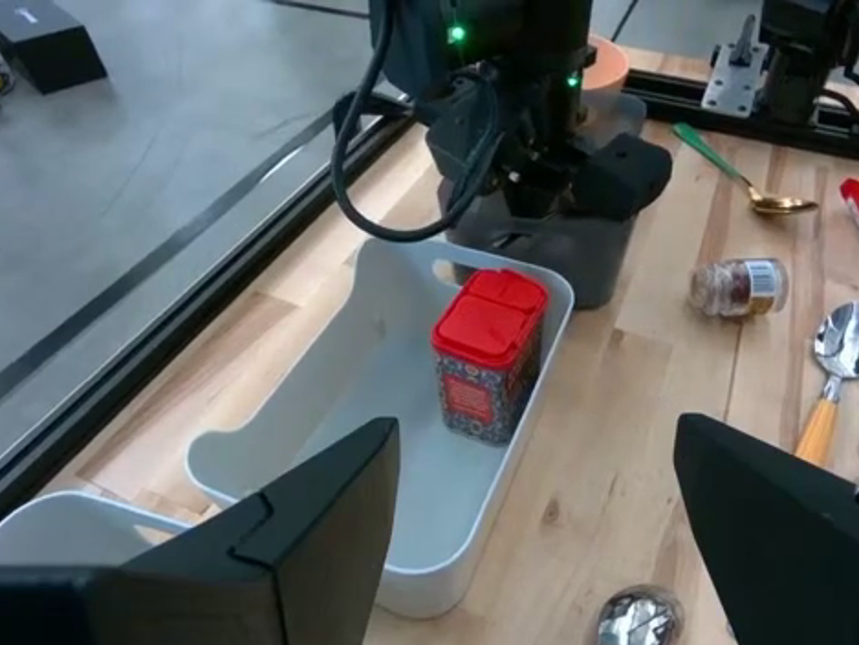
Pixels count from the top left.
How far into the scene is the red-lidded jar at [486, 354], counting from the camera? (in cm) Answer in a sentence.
Looking through the camera, the red-lidded jar at [486, 354] is about 30.3 cm away.
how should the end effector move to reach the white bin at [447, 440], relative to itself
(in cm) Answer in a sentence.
To bring the fingertips to the white bin at [447, 440], the gripper must move 3.5 cm left, 12.9 cm down and 22.4 cm forward.
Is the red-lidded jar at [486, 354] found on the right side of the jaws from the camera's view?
No
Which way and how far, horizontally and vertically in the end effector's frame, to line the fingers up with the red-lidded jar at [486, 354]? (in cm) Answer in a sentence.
Aligning the claw with the red-lidded jar at [486, 354] in gripper coordinates takes 1.1 cm left and 5.7 cm down.
